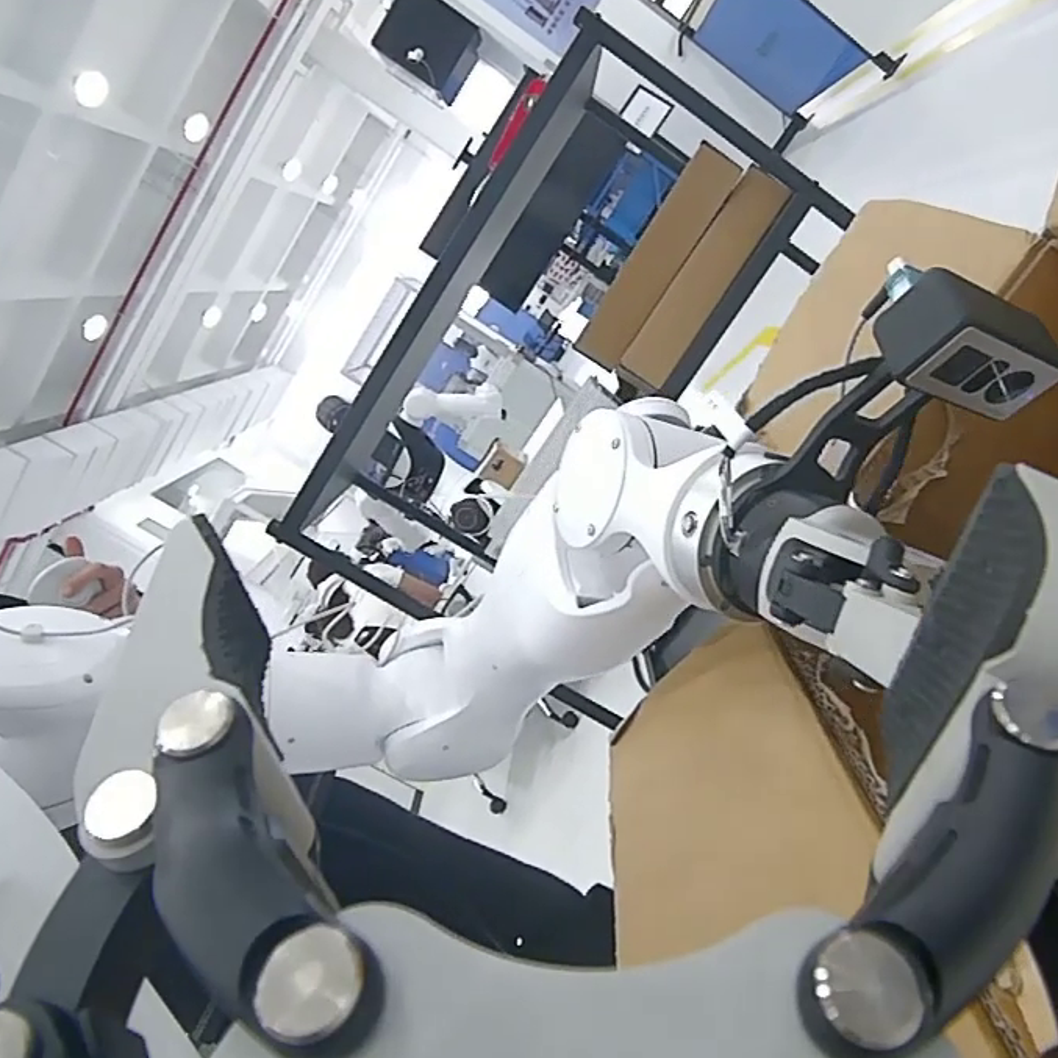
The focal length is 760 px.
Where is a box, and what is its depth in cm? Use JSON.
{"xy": [700, 235], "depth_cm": 95.9}
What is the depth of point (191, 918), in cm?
6.3
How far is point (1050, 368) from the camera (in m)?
0.277
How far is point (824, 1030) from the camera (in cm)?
5.7
